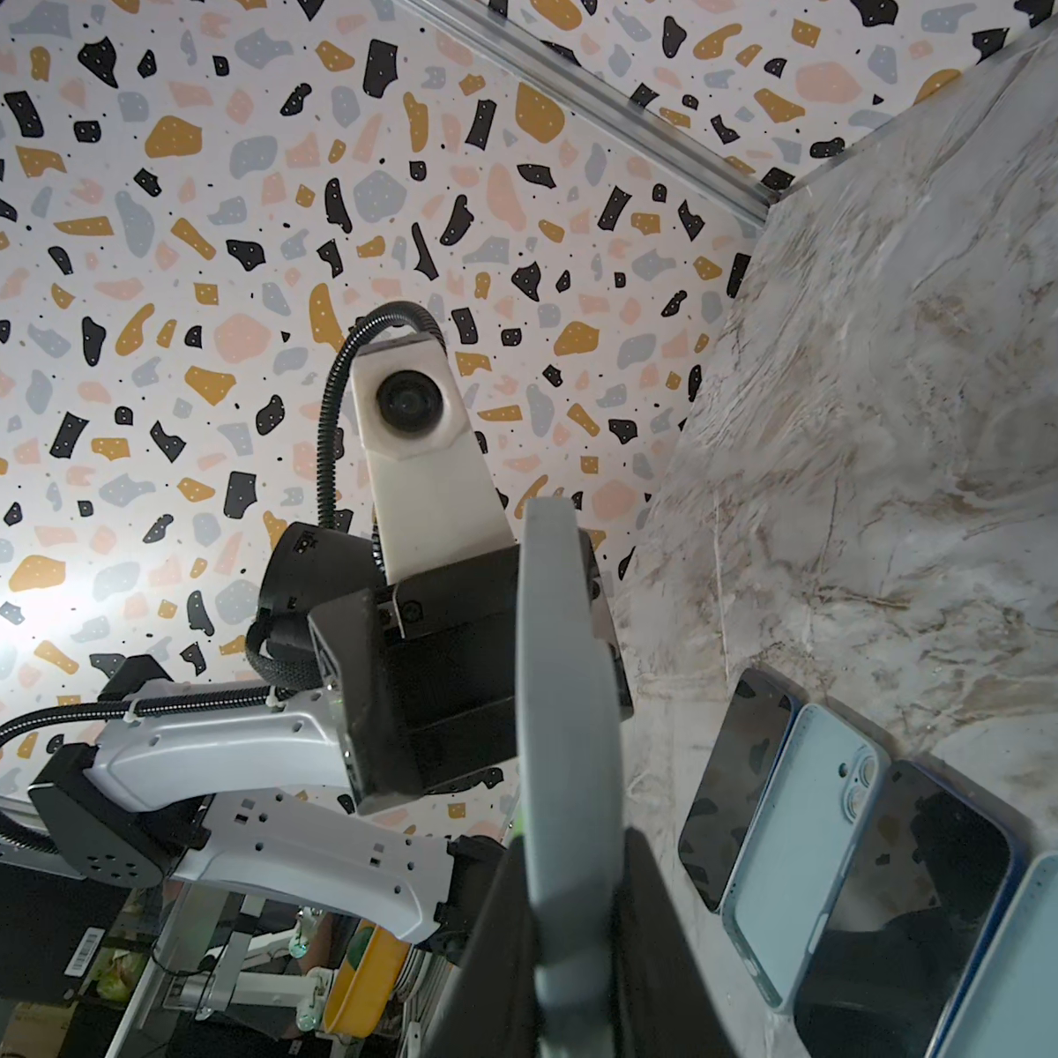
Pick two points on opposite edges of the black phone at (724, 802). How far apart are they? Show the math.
Physical span ≈ 14.7 cm
Edge pixels: (692, 883), (773, 681)
Span in pixels = √((773 - 692)² + (883 - 681)²) = 218 px
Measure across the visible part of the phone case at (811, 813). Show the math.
Physical span ≈ 15.0 cm
Edge pixels: (749, 969), (848, 724)
Span in pixels = √((848 - 749)² + (969 - 724)²) = 264 px
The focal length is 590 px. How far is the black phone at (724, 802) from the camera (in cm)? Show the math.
Depth = focal length × physical span / span in pixels = 590 × 14.7 / 218 = 39.8 cm
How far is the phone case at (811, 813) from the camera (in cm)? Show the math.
Depth = focal length × physical span / span in pixels = 590 × 15.0 / 264 = 33.5 cm
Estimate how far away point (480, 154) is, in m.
0.73
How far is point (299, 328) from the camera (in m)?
0.73
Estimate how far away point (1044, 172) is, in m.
0.36
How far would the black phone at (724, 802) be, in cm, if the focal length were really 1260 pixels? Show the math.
Depth = focal length × physical span / span in pixels = 1260 × 14.7 / 218 = 85.0 cm
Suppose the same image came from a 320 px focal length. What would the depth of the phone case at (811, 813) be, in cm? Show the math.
Depth = focal length × physical span / span in pixels = 320 × 15.0 / 264 = 18.2 cm
